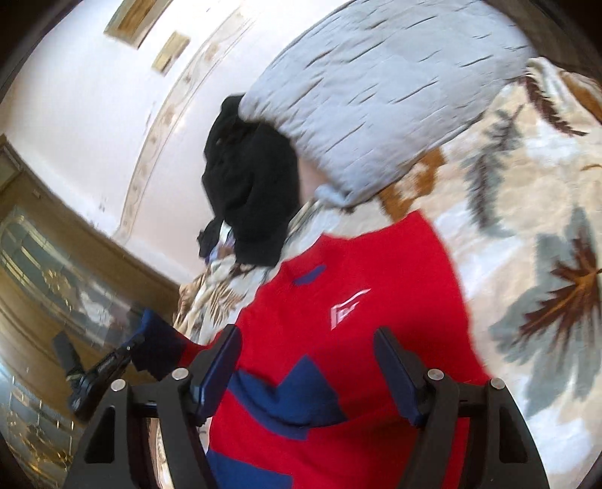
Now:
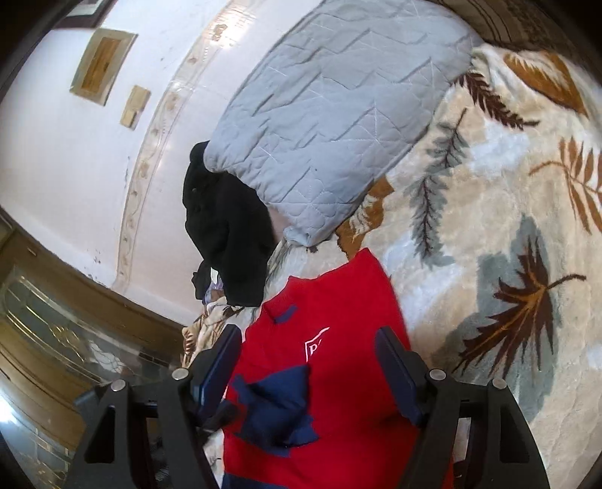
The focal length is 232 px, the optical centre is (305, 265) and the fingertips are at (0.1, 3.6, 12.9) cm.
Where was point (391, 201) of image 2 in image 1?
[445, 171]
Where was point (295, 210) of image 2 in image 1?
[340, 163]
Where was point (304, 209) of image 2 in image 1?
[350, 164]
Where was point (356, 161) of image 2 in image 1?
[412, 127]
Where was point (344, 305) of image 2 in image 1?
[389, 266]
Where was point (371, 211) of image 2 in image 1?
[422, 178]
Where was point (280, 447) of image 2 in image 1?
[291, 428]
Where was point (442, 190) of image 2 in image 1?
[498, 169]
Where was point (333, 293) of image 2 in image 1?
[375, 255]
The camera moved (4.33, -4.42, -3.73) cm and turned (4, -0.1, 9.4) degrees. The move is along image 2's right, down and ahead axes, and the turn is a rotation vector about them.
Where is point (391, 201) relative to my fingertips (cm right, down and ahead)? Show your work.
Same point in image 1: (445, 171)
Lens distortion: too large to triangulate
Depth ~ 27.9 cm
Right of the camera ~ 11.3 cm
Down from the camera ~ -8.4 cm
From the fingertips = (right, down, depth) - fingertips = (11.3, -8.4, 27.9) - (0.1, 3.6, 12.9) = (11.2, -12.0, 15.0) cm
Between the fingers? no
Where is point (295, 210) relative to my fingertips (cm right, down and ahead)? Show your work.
Same point in image 1: (340, 163)
Lens distortion: too large to triangulate
Depth ~ 35.3 cm
Right of the camera = (x - centre x) * depth / focal length = (295 - 305) * 35.3 / 232 = -1.5 cm
Down from the camera = (y - centre y) * depth / focal length = (210 - 265) * 35.3 / 232 = -8.4 cm
From the fingertips = (right, down, depth) - fingertips = (-1.5, -8.4, 35.3) - (0.1, 3.6, 12.9) = (-1.6, -12.0, 22.4) cm
Between the fingers? no
